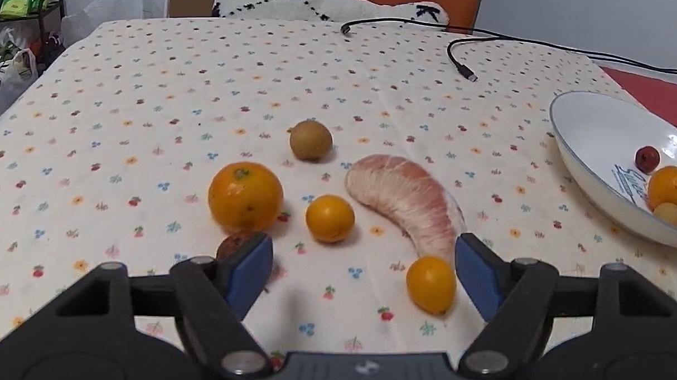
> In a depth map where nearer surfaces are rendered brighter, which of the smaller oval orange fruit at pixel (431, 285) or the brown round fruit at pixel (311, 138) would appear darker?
the brown round fruit
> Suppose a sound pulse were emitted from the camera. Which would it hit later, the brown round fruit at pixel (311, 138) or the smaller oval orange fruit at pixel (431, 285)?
the brown round fruit
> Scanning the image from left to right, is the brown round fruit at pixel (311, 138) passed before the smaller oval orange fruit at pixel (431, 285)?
yes
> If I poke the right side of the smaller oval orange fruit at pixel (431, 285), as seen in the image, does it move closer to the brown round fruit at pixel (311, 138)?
yes
